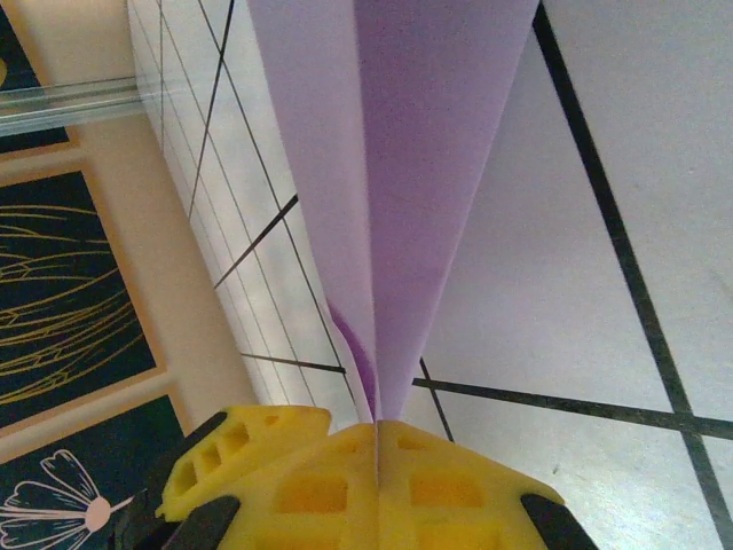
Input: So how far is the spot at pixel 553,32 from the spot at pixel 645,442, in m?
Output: About 0.091 m.
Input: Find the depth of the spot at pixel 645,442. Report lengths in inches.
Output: Roughly 4.0 in.
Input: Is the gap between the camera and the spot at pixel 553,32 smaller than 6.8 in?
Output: Yes.
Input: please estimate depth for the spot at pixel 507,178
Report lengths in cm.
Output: I'd estimate 11.0 cm.
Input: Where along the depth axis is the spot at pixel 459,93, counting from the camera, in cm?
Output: 10.4 cm, roughly.
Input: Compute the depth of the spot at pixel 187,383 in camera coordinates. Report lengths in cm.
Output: It's roughly 66.4 cm from the lens.
